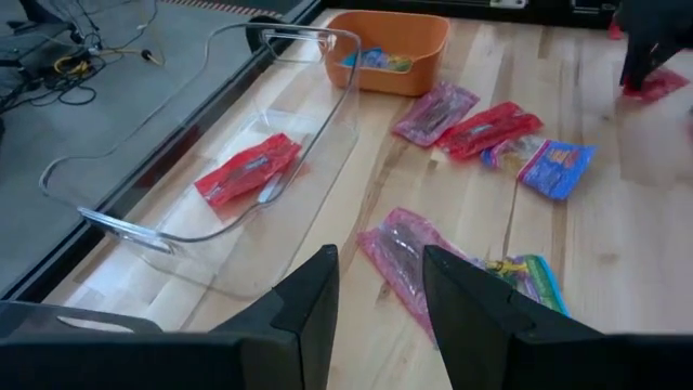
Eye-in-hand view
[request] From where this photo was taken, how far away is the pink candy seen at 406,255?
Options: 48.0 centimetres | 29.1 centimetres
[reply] 29.1 centimetres
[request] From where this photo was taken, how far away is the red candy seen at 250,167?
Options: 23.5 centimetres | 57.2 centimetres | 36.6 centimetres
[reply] 36.6 centimetres
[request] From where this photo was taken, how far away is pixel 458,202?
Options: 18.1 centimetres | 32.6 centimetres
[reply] 32.6 centimetres
